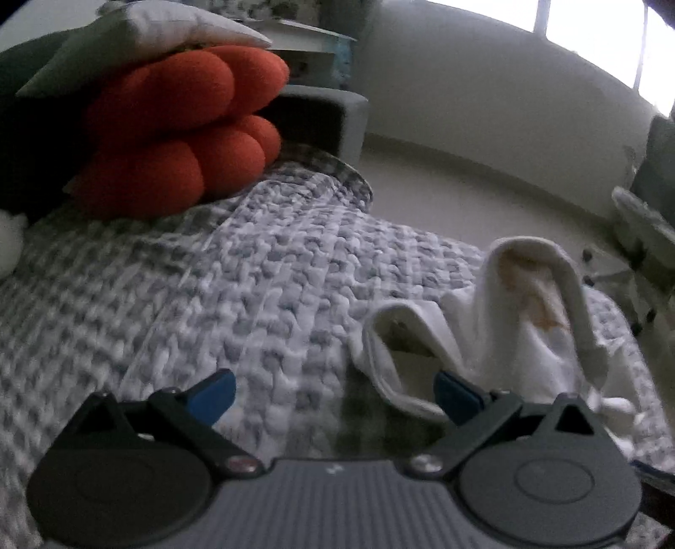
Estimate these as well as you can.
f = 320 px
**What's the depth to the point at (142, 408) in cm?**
8.9 cm.

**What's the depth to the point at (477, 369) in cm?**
18.0 cm.

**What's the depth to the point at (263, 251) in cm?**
34.1 cm.

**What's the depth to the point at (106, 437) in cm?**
6.4 cm.

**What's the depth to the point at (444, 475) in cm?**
6.0 cm.

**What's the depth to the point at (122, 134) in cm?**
33.5 cm.

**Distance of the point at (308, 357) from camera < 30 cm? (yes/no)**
Yes.

